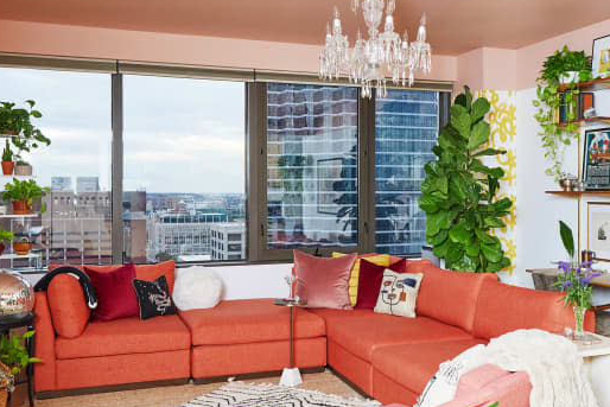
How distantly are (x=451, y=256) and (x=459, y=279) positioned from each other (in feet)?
4.00

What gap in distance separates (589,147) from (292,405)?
3117 millimetres

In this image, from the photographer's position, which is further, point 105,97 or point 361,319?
point 105,97

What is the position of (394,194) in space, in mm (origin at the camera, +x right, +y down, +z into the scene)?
(876, -94, 6251)

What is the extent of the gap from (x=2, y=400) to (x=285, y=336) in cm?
187

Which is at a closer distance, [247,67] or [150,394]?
[150,394]

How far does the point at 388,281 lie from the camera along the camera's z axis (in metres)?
4.92

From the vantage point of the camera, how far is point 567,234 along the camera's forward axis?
16.7ft

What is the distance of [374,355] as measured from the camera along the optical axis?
401cm

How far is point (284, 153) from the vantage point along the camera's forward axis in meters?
5.95

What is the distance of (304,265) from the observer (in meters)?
5.16

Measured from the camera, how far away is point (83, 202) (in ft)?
17.9

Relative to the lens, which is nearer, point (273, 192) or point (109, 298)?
point (109, 298)

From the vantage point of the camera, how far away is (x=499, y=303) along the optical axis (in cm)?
390

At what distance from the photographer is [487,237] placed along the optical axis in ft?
18.1

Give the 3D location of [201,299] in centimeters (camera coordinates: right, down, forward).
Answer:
(-81, 75, 509)

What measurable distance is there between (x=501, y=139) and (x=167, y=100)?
3057 mm

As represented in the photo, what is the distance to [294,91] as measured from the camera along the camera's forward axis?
5.97 meters

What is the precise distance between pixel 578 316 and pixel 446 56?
11.7ft

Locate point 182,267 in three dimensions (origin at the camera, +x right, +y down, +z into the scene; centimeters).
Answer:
(-105, 55, 559)

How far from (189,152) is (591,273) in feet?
11.8
